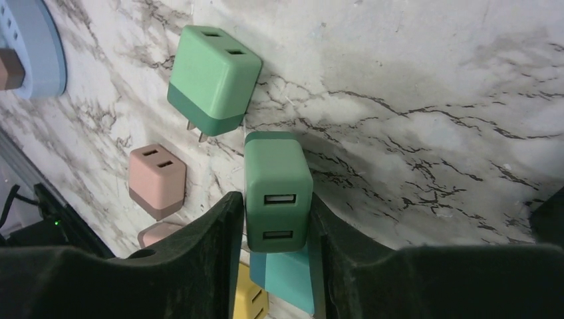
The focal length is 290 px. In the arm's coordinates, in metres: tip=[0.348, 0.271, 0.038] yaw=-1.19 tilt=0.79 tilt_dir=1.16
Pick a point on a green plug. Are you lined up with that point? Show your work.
Green plug: pixel (279, 179)
Going straight down, the gripper lands at: (297, 182)
Gap right in the picture ≈ 0.020 m (as if seen from straight overhead; perspective puts the point's pixel left of the landing spot)
Gap up in the picture ≈ 0.022 m
Picture right, in the arm's axes = (cos(yaw), sin(yaw)) = (cos(-1.19), sin(-1.19)) = (0.372, -0.928)
Picture up, in the arm's axes = (-sin(yaw), cos(yaw)) = (0.928, 0.372)
Move = gap right · picture right + gap up · picture up = 0.020 · (0.372, -0.928) + 0.022 · (0.928, 0.372) = (0.028, -0.010) m
Goal = tip + move = (0.348, 0.271) + (0.028, -0.010) = (0.376, 0.261) m
Length of the move = √(0.028² + (-0.010)²) = 0.030 m
Lined up (within 0.02 m)? 0.030 ≥ 0.02, so no
